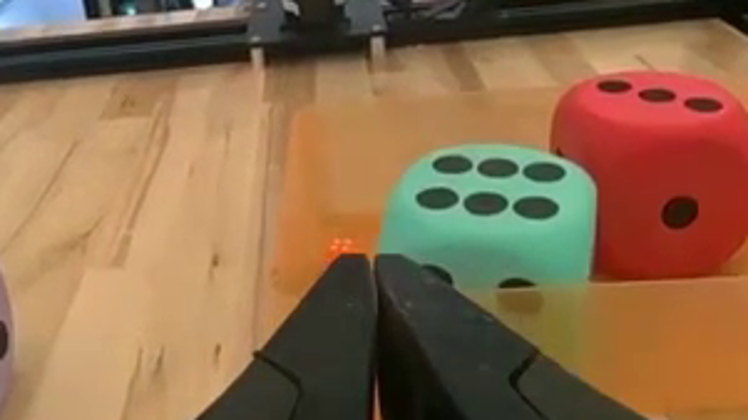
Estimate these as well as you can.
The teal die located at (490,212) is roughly 79 millimetres across.
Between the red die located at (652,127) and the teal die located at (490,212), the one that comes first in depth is the teal die.
